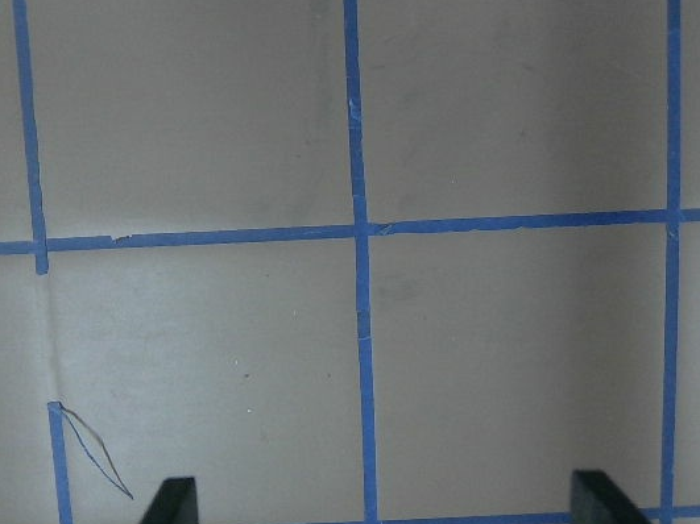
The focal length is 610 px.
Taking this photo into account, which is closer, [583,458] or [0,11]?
[0,11]

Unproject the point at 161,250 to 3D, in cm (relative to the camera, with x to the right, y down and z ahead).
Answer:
(-14.4, -0.9, 46.6)

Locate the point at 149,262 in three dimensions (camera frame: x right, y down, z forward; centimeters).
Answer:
(-15.4, 0.1, 46.7)

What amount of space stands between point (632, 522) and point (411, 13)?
1.326ft

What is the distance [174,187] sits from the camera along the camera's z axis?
1.511 ft

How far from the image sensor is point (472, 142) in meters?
0.462

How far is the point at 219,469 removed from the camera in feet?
1.598

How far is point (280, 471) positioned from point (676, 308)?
1.104 feet

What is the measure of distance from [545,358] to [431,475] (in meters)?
0.130

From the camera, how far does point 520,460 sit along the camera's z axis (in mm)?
492

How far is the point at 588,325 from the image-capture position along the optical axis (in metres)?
0.480

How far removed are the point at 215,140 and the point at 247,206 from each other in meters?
0.054

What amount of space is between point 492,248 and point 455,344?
0.262 feet

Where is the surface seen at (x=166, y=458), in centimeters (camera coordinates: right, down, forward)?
(-14.6, 15.8, 48.5)

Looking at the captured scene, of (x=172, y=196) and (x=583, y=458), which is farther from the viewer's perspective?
(x=583, y=458)

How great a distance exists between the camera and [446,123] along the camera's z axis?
46.0cm

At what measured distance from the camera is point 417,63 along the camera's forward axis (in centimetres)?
45.5

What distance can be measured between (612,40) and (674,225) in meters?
0.147

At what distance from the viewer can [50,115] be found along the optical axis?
17.80 inches

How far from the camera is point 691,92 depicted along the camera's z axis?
0.462 meters
